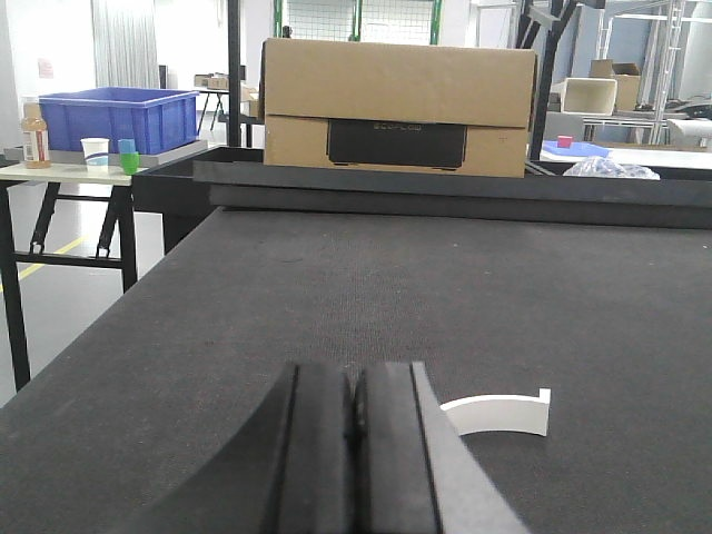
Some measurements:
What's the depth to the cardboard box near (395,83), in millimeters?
921
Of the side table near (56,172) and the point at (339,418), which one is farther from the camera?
side table near (56,172)
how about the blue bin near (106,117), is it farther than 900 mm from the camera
Yes
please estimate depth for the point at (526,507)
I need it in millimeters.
321
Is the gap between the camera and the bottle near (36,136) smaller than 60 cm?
No
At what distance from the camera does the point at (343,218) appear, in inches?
36.3
